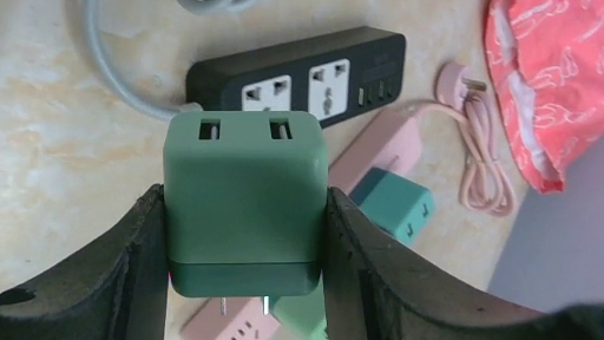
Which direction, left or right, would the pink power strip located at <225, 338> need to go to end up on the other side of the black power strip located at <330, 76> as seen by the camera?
right

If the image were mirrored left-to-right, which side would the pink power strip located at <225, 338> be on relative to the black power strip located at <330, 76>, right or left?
right

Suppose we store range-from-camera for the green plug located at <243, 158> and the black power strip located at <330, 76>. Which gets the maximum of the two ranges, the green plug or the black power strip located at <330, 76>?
the black power strip

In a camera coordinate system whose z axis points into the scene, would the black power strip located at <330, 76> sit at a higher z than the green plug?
yes

